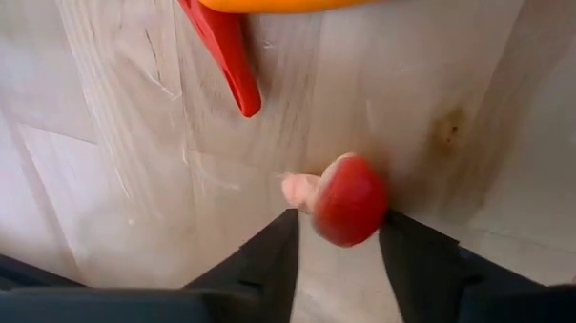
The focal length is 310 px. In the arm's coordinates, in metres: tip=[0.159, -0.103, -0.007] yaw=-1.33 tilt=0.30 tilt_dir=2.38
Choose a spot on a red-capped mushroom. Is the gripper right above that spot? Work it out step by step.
Red-capped mushroom: at (341, 196)
Spot straight below the gripper: (337, 219)
Error right in the image ≈ 0.004 m
Error up in the image ≈ 0.023 m
Image right, in the arm's axes = (cos(yaw), sin(yaw)) = (cos(-1.33), sin(-1.33)) = (0.238, -0.971)
Image up, in the arm's axes = (-sin(yaw), cos(yaw)) = (0.971, 0.238)
Move = error right × image right + error up × image up = 0.004 × (0.238, -0.971) + 0.023 × (0.971, 0.238) = (0.023, 0.002) m
Target = tip + move = (0.159, -0.103) + (0.023, 0.002) = (0.182, -0.101) m
Length of the move = √(0.023² + 0.002²) = 0.023 m
Lined up (within 0.02 m)? 0.023 ≥ 0.02, so no
